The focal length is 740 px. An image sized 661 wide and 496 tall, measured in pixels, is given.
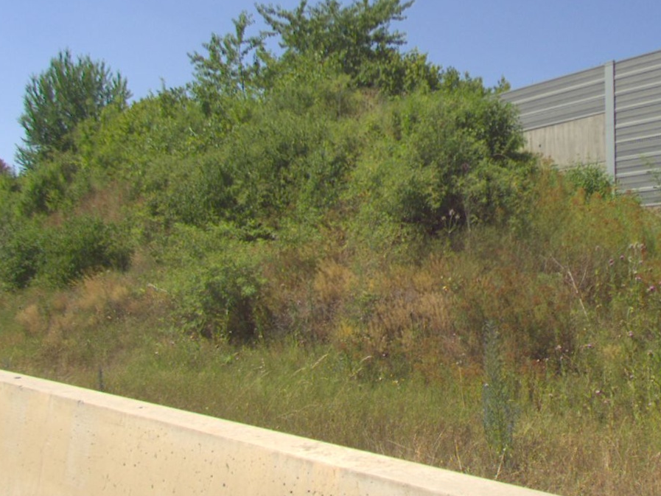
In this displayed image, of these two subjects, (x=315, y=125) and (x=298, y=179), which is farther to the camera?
(x=315, y=125)

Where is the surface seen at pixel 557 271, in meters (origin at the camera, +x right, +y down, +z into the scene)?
(3.02, 0.31, 9.57)

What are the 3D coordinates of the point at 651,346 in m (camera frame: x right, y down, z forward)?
(3.31, 0.98, 7.34)

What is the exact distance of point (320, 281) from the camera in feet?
35.6

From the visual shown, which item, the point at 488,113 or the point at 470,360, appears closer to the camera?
the point at 470,360

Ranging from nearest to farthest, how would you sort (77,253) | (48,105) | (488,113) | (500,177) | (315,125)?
(500,177), (488,113), (315,125), (77,253), (48,105)

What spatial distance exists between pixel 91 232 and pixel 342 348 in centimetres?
1029

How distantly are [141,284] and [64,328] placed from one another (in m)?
1.65

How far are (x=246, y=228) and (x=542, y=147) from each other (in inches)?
272

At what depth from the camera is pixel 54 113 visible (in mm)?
40141

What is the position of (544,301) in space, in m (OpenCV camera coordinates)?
(2.40, 0.58, 8.05)

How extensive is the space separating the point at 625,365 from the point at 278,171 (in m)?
8.72

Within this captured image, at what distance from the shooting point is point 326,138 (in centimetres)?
1476

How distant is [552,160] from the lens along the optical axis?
15142 mm

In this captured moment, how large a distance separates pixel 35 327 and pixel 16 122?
29.8m

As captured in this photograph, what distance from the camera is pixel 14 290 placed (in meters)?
19.7

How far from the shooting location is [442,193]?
33.8 feet

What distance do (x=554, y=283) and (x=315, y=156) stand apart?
18.1 feet

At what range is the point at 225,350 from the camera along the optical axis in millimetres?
11044

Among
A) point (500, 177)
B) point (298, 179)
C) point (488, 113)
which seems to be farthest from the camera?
point (298, 179)

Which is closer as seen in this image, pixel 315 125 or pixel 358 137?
pixel 358 137

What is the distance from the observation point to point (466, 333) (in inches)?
333

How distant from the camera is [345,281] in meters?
10.7
